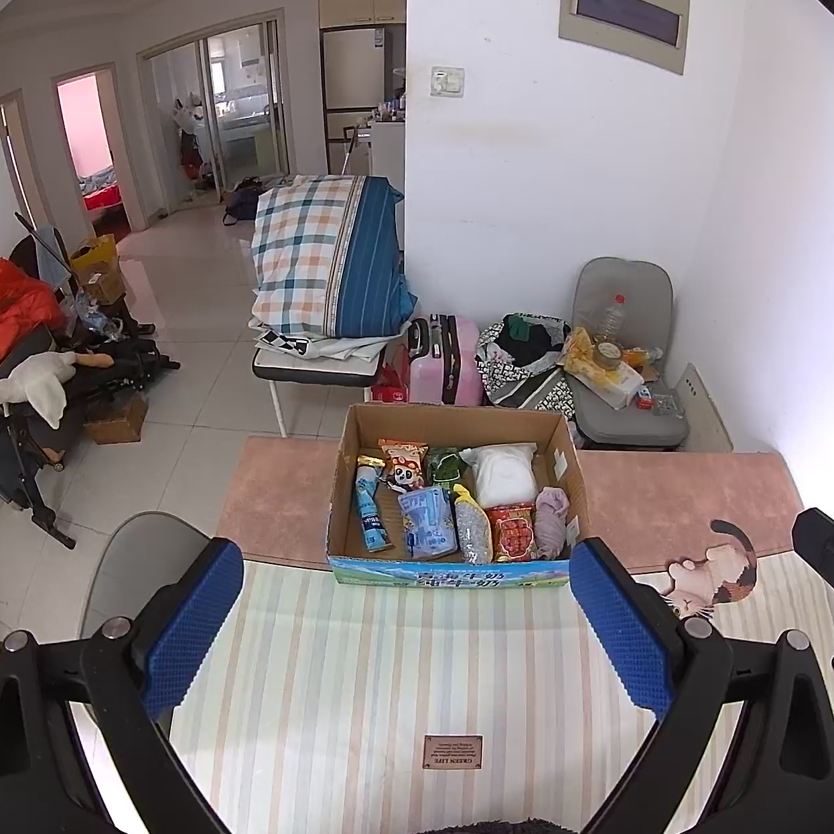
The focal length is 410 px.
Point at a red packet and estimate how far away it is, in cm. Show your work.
Pixel: (512, 536)
Edge pixels: (492, 536), (533, 531)
Apparent size = √((533 − 492)² + (536 − 531)²) = 41 px
True size ≈ 5.8 cm
Distance from the camera = focal length × true size / apparent size = 410 × 5.8 / 41 = 58.0 cm
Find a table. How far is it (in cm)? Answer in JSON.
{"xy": [375, 676], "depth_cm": 45.8}
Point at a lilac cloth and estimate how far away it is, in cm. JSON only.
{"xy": [552, 512], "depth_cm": 55.6}
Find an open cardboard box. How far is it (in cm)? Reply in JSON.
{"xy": [352, 435], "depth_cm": 62.8}
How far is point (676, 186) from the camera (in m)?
0.900
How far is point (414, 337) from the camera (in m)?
1.282
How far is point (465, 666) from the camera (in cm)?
46.8
